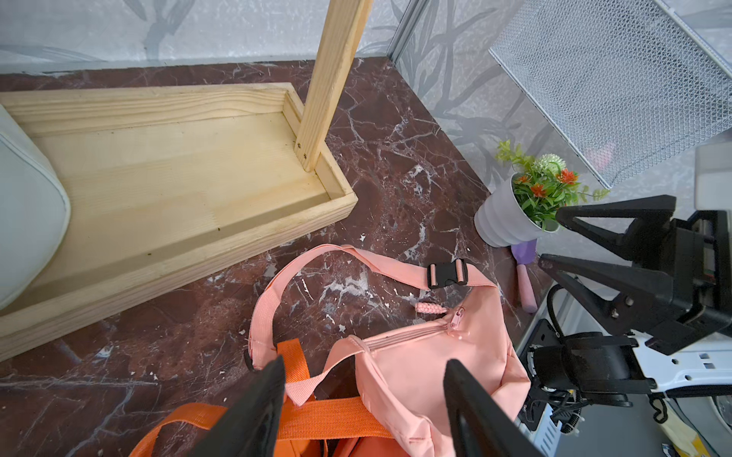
### how much further forward from the jaw tips to the straps located at (343, 350)
Give it in millimetres. Reply in plain English.
Close to 112 mm.

### Is the straps located at (343, 350) left or right of the robot hand? Reply in plain English.
Easy: left.

